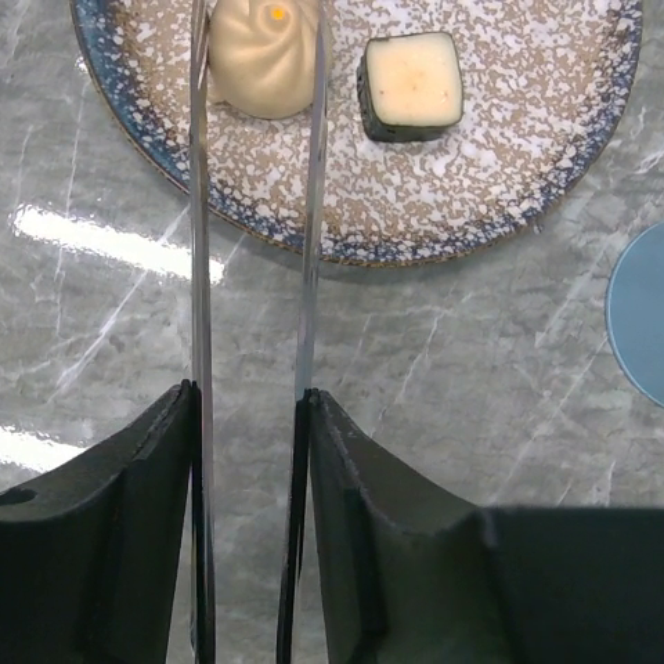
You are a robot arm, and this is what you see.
Please report the left/right offset of the speckled plate at (548, 65) from the gripper. [millimeters] No need to be exact. -> 142 millimeters right, more or less.
How much reach is still needed along the approach axis to get level with the speckled plate at (548, 65)? [millimeters] No need to be exact. -> The speckled plate at (548, 65): 198 millimeters.
